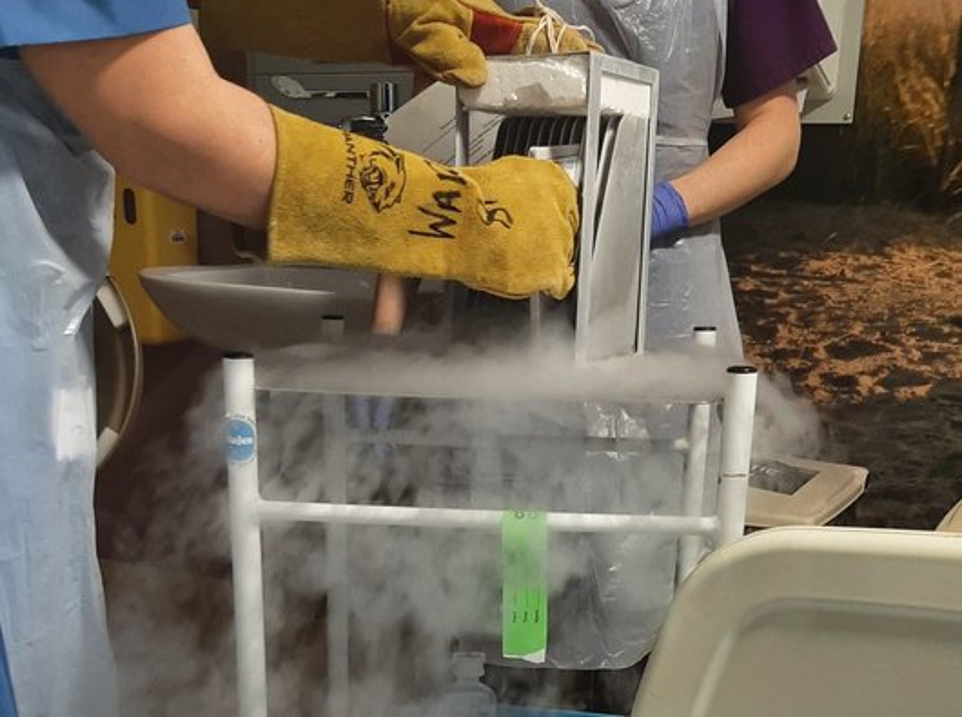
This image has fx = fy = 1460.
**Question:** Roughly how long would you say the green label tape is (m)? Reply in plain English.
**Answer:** It's about 0.13 m long.

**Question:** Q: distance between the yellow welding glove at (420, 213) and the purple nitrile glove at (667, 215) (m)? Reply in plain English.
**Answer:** Approximately 0.56 m.

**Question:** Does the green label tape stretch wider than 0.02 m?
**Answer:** yes

